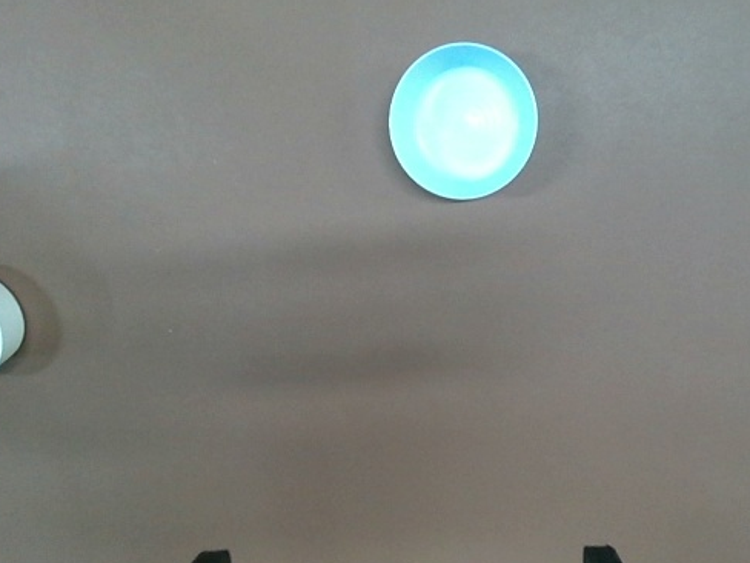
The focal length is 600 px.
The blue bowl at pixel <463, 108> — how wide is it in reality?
12.5 centimetres
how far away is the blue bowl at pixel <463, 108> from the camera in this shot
51.2 centimetres
